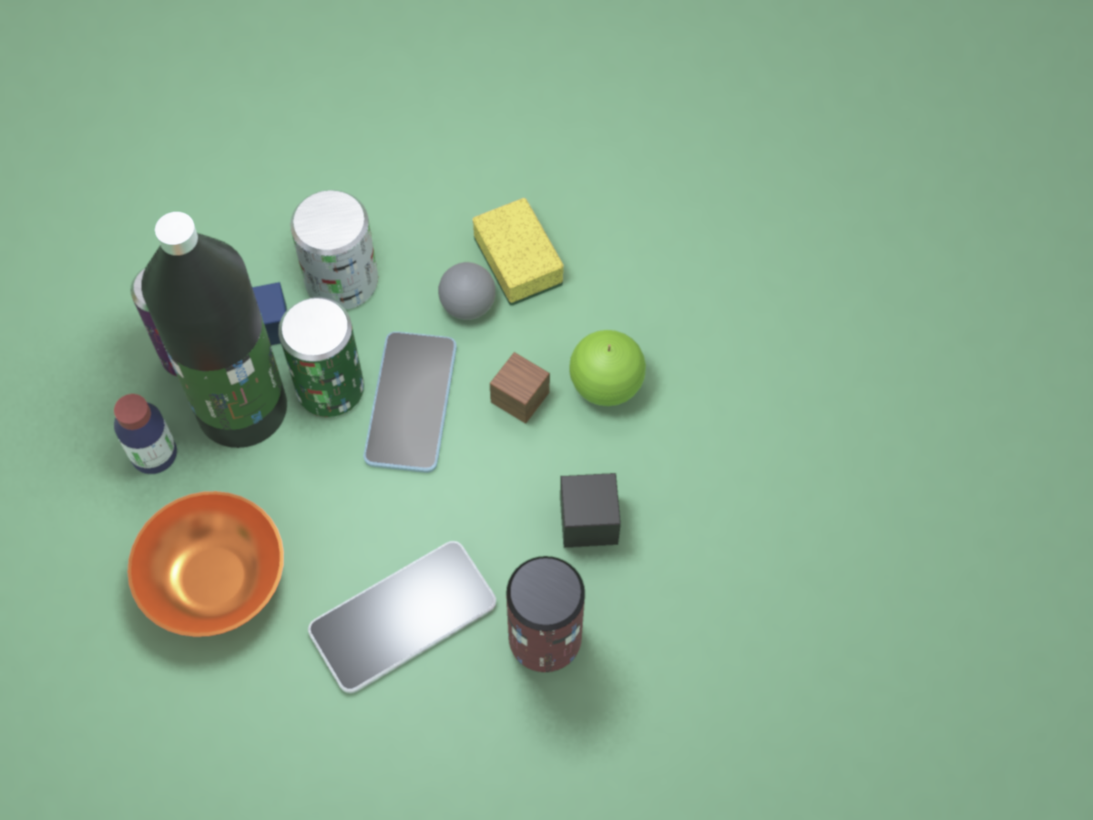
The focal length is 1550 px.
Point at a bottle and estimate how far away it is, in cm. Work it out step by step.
Position in the image: (144, 435)
Endpoints: (122, 444), (165, 422)
Span in pixels = √((165 - 122)² + (444 - 422)²) = 48 px
True span ≈ 4.3 cm
Distance = focal length × true span / span in pixels = 1550 × 4.3 / 48 = 138.9 cm
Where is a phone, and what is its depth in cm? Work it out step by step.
Position in the image: (402, 616)
Endpoints: (325, 661), (478, 570)
Span in pixels = √((478 - 325)² + (661 - 570)²) = 178 px
True span ≈ 15.9 cm
Distance = focal length × true span / span in pixels = 1550 × 15.9 / 178 = 138.5 cm
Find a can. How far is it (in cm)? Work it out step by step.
Position in the image: (545, 613)
Endpoints: (507, 614), (583, 614)
Span in pixels = 583 - 507 = 76 px
True span ≈ 6.2 cm
Distance = focal length × true span / span in pixels = 1550 × 6.2 / 76 = 126.4 cm
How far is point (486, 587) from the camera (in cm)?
141.0
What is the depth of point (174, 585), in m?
1.41
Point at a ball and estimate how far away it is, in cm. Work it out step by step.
Position in the image: (466, 291)
Endpoints: (438, 291), (495, 291)
Span in pixels = 495 - 438 = 57 px
True span ≈ 5.5 cm
Distance = focal length × true span / span in pixels = 1550 × 5.5 / 57 = 149.6 cm
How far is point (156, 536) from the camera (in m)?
1.41
